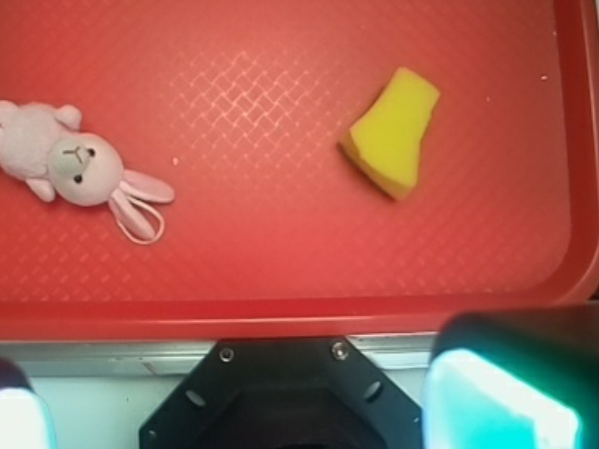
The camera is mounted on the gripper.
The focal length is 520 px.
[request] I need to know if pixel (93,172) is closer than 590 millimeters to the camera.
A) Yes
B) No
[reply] A
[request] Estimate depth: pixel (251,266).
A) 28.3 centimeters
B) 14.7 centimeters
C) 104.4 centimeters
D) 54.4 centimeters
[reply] A
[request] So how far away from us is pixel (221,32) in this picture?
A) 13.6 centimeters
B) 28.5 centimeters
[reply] B
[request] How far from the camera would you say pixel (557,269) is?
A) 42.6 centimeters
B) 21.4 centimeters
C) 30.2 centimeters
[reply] C
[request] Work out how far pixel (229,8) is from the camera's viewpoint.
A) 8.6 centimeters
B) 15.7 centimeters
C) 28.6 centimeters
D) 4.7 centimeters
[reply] C
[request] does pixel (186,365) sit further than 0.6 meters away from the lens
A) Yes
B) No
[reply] B
